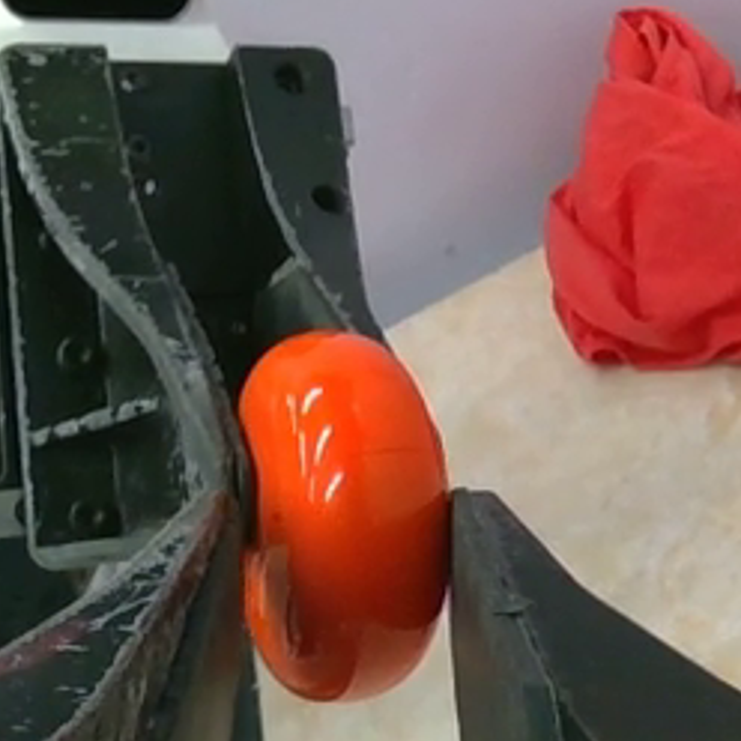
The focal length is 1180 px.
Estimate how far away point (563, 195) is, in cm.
68.5
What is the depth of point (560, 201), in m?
0.678
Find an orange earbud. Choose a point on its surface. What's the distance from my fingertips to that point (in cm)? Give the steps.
Where the fingertips would meet: at (352, 515), depth ~ 14.9 cm
Orange earbud: at (345, 563), depth ~ 13.9 cm
Ahead = object depth - fingertip depth = 13.9 - 14.9 = -1.0 cm
Right of the fingertips ~ -0.1 cm
Down from the fingertips ~ 0.4 cm
Total distance = sqrt(ahead**2 + right**2 + down**2) = sqrt((-1.0)**2 + (-0.1)**2 + 0.4**2) = 1.1 cm
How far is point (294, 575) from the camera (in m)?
0.142
